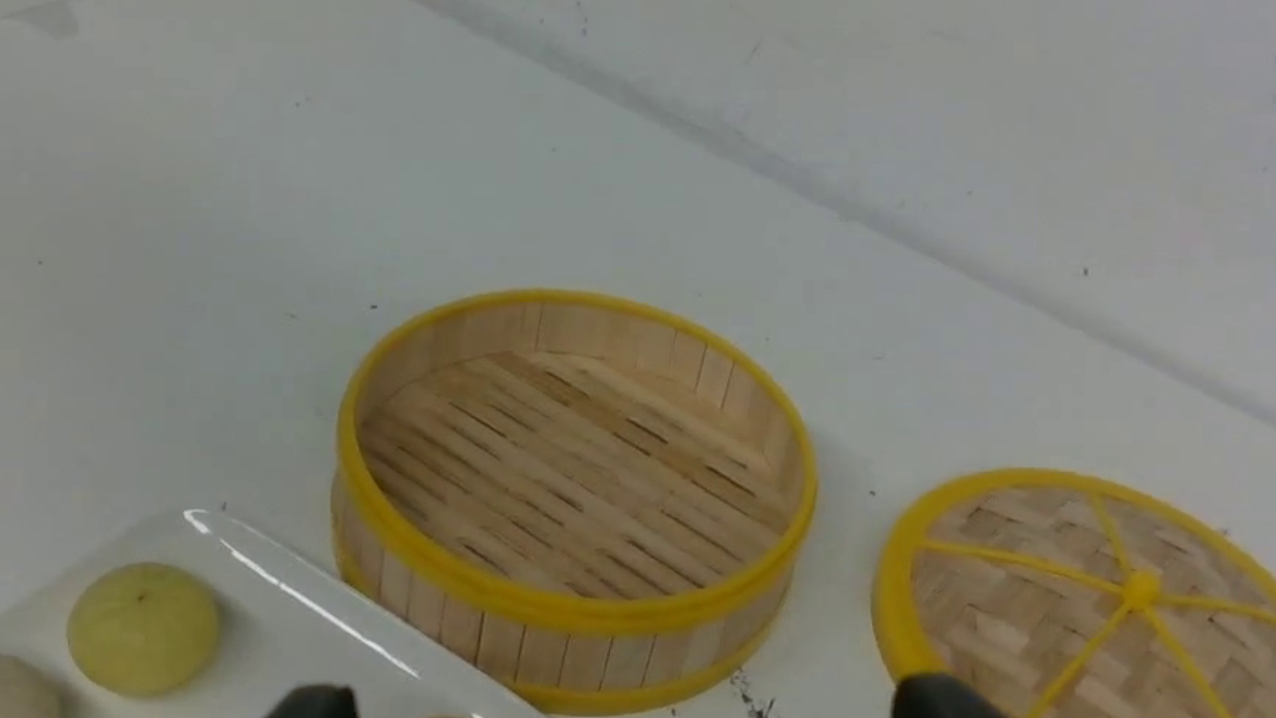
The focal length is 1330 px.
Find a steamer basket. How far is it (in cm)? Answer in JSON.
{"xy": [544, 646], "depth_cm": 54.6}
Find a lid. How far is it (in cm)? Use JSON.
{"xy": [1117, 659], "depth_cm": 59.2}
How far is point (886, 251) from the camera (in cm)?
89.4
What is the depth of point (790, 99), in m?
0.919
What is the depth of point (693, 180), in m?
0.929
